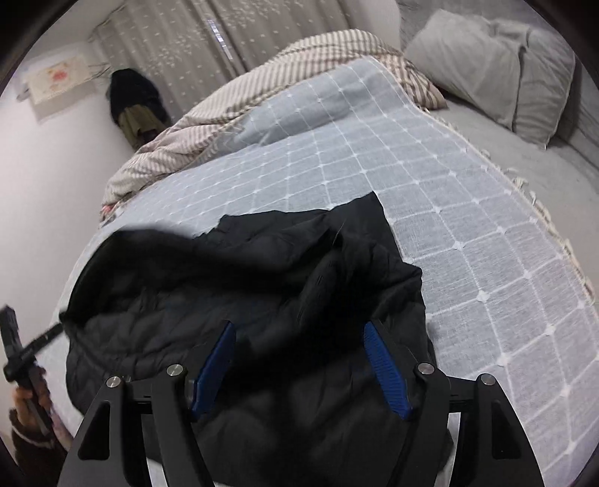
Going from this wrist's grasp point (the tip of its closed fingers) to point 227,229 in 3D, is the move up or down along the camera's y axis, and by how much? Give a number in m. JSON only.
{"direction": "up", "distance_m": 0.094}

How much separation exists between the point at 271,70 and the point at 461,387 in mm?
893

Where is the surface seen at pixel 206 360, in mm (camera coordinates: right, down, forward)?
(-37, 38, 78)

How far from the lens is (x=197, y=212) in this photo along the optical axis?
0.51m

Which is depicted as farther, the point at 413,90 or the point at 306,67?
the point at 306,67

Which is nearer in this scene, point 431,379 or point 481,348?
point 431,379

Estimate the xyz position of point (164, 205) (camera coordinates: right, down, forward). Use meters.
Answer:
(-0.457, -0.191, 0.647)

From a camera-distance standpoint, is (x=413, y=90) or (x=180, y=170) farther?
(x=180, y=170)

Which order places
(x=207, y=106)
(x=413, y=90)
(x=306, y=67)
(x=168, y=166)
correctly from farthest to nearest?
(x=168, y=166) → (x=207, y=106) → (x=306, y=67) → (x=413, y=90)

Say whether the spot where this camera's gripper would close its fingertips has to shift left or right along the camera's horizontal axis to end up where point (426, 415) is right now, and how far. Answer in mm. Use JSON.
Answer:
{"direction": "right", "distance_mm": 36}

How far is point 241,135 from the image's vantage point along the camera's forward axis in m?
0.65

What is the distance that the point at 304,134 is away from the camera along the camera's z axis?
588 millimetres

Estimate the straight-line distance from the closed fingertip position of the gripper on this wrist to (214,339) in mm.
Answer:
54

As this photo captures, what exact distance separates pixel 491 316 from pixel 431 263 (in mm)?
91

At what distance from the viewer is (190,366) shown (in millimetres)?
74

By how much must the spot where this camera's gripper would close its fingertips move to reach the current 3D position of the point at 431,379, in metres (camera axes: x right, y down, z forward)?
(0.044, 0.004, -0.065)

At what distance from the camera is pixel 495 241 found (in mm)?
205

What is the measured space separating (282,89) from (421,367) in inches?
30.84

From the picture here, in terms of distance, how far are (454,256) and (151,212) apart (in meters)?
0.85

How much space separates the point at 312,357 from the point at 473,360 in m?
0.15

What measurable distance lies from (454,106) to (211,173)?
0.79 meters

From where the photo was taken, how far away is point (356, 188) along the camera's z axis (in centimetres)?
35.2

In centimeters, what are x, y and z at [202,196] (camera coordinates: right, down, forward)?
(-27.0, -18.1, 56.2)

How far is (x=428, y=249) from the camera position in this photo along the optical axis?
0.24 meters

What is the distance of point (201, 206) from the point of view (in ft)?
1.71

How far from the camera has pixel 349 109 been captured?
544mm

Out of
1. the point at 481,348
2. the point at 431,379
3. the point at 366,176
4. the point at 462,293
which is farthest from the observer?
the point at 366,176
